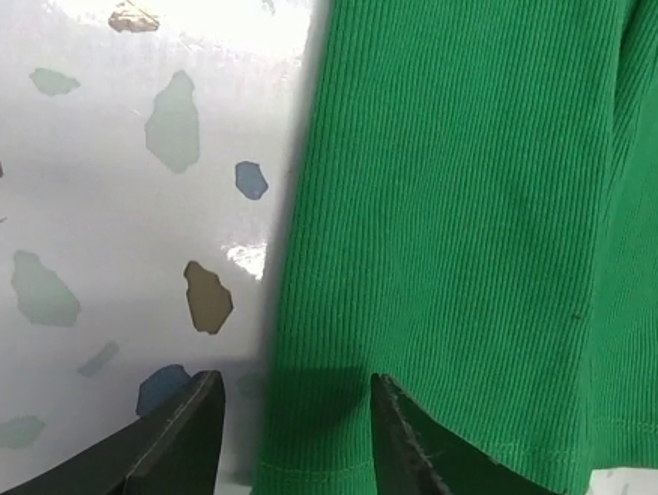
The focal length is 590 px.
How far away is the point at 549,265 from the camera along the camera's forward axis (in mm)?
170

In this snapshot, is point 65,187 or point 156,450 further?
point 65,187

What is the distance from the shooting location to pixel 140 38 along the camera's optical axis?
0.407 feet

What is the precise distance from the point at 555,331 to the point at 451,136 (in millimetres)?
66

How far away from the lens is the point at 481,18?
15.5cm

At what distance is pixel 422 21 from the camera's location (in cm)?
14.8

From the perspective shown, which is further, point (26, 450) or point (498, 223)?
point (498, 223)

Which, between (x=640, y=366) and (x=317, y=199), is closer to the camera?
(x=317, y=199)

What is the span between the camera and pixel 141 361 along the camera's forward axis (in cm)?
14.0

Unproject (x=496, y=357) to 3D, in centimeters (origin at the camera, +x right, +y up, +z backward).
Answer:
(5.0, -3.3, -17.4)

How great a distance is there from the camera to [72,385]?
133 millimetres

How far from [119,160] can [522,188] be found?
107 millimetres

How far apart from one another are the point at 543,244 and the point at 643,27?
0.072 m

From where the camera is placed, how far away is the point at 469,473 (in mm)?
83

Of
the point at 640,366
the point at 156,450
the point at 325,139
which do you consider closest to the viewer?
the point at 156,450

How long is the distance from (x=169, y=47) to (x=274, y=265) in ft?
0.184

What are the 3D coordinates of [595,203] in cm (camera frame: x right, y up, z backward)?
(7.6, 1.2, -16.7)

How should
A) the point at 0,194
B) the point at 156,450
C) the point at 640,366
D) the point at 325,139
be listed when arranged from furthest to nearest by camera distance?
the point at 640,366 → the point at 325,139 → the point at 0,194 → the point at 156,450

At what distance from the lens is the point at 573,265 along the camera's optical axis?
17.0 cm

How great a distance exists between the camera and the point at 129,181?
0.424 ft

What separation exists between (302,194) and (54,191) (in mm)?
56

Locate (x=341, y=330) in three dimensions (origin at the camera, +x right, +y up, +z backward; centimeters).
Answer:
(0.3, -2.2, -15.2)

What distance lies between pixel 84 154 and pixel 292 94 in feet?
0.161
